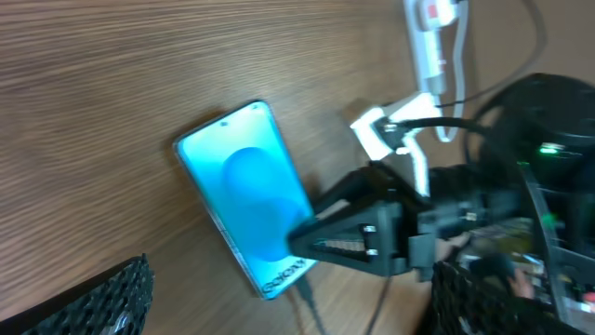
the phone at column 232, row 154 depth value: 20.1 centimetres
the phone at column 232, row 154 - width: 6.9 centimetres
